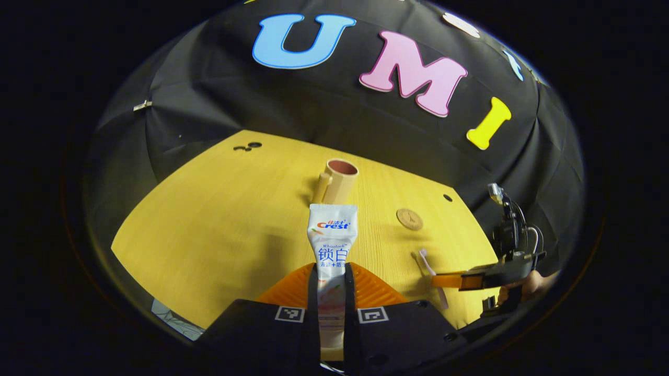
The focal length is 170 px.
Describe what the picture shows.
A gripper holds a tube of Crest toothpaste over a yellowish wooden table with a mug and a round coaster-like disc, while a second gripper reaches in from the right and colorful letters hang on a black backdrop.
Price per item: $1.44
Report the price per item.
$1.44
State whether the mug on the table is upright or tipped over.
upright
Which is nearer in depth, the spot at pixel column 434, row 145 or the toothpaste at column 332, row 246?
the toothpaste at column 332, row 246
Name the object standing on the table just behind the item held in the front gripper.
a mug
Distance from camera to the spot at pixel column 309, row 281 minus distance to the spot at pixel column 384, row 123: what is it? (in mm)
roughly -429 mm
